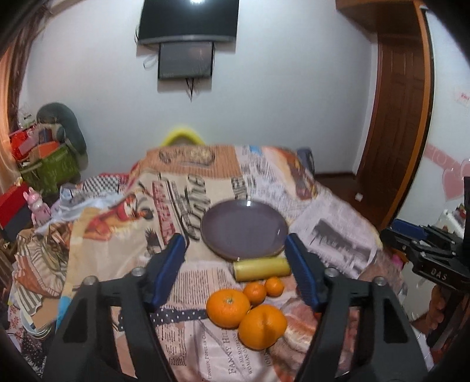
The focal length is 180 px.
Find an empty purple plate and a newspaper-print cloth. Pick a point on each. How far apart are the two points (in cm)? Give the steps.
Empty purple plate: pixel (244, 228), depth ≈ 40.0 cm
Newspaper-print cloth: pixel (187, 293), depth ≈ 25.5 cm
Difference in the image plane ≈ 13.1 cm
Depth difference = 40.0 - 25.5 = 14.5 cm
Straight-line distance = √(difference in the image plane² + depth difference²) = √(13.1² + 14.5²) = 19.5 cm
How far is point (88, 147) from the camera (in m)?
1.128
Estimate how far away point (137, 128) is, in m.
1.208
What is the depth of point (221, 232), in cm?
38.1
